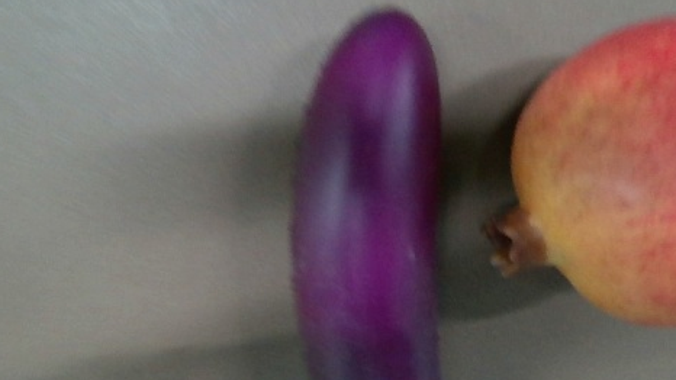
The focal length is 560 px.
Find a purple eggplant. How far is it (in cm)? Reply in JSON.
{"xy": [367, 176], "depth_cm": 14.2}
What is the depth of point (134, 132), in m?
0.169
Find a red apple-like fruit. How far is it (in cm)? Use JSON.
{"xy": [654, 155], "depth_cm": 12.2}
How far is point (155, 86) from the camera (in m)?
0.166
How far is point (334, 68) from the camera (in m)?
0.147
